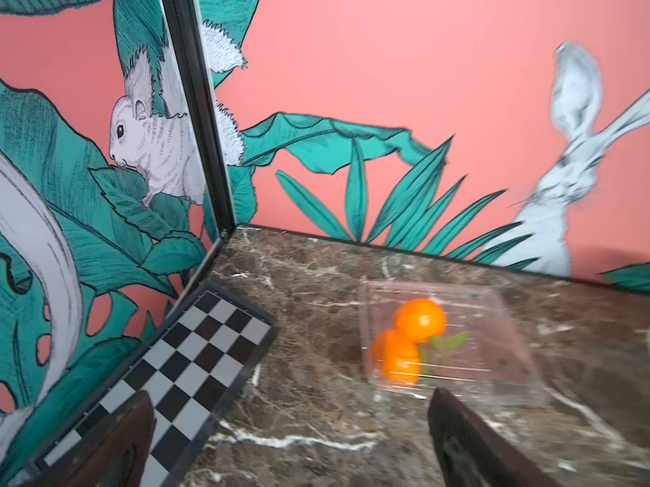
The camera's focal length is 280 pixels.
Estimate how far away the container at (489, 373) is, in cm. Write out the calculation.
Physical span ~ 20.5 cm
Edges: (361, 339), (528, 348)
Apparent span = sqrt((528 - 361)**2 + (348 - 339)**2) = 167 px
Distance from the camera = focal length * physical span / apparent span = 280 * 20.5 / 167 = 34.4 cm
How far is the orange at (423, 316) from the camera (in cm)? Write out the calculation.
Physical span ~ 5.1 cm
Edges: (408, 336), (435, 302)
Apparent span = sqrt((435 - 408)**2 + (336 - 302)**2) = 43 px
Distance from the camera = focal length * physical span / apparent span = 280 * 5.1 / 43 = 33.2 cm
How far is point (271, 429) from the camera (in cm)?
30.4
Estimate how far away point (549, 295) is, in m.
0.405
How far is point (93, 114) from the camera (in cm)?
30.9
